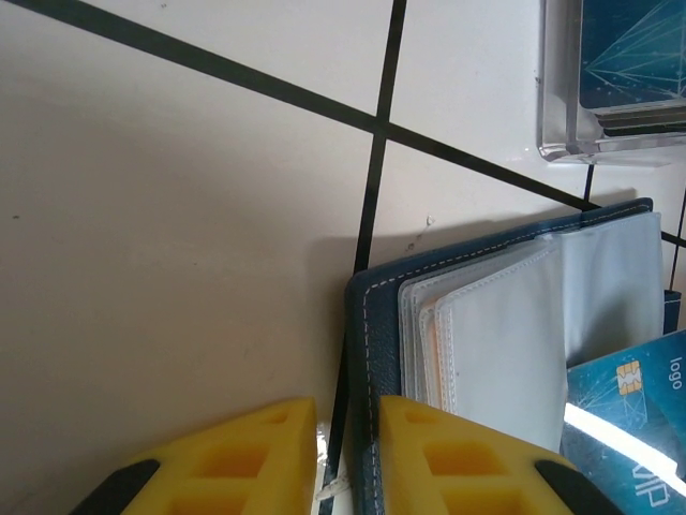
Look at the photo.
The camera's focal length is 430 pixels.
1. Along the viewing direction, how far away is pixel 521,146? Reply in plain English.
12.8 centimetres, roughly.
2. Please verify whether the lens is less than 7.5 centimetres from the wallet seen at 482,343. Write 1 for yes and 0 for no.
0
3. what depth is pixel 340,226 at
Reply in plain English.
That's 9.3 centimetres.
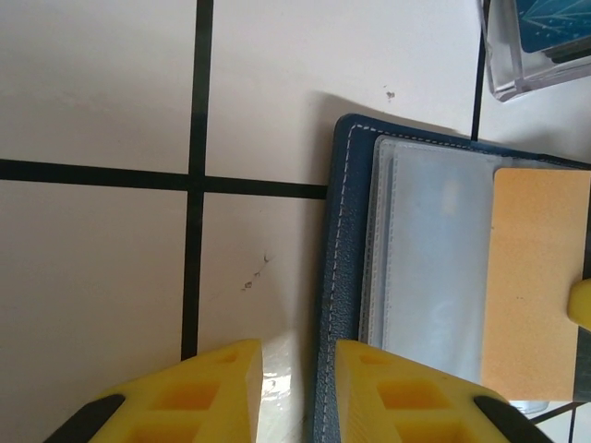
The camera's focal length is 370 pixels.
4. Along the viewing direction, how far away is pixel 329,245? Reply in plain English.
10.0 centimetres, roughly.
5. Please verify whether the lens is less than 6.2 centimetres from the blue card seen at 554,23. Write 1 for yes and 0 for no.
0
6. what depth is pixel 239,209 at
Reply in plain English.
That's 9.3 centimetres.
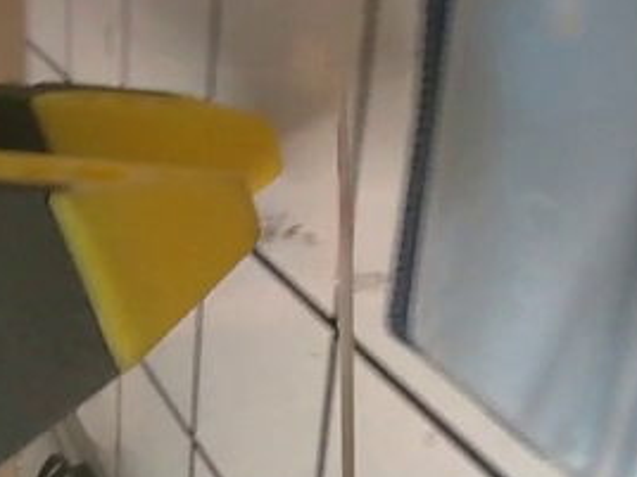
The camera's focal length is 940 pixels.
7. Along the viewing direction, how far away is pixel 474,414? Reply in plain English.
20.9 centimetres, roughly.
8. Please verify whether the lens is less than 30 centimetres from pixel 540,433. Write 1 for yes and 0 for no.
1
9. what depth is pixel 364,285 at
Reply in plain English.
That's 24.6 centimetres.
